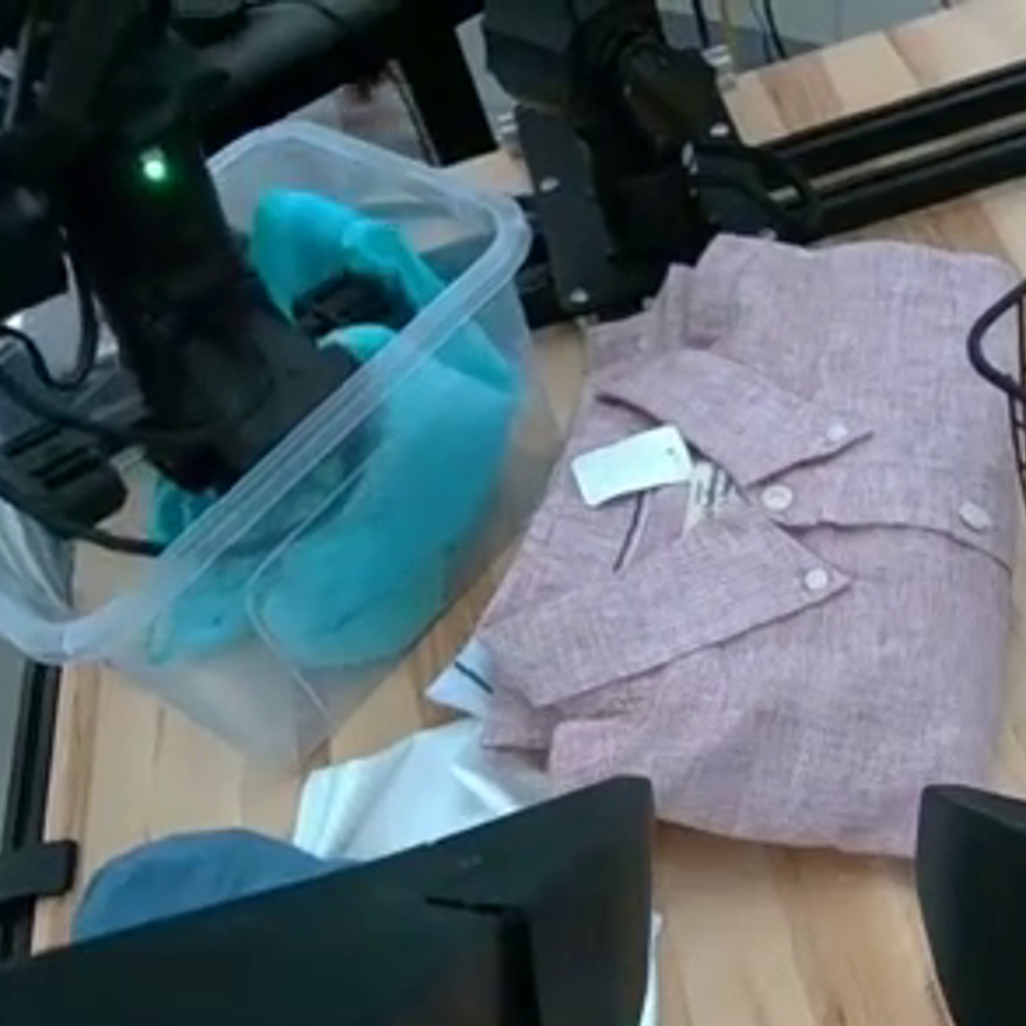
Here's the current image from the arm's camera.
With pixel columns counted from the left edge, is the centre column minus the turquoise cloth at [341, 572]'s column negative or positive?

positive

Would the part of the dusty pink shirt at [744, 646] be in the half of this photo touching the neighbouring image if the neighbour went on the left?

no

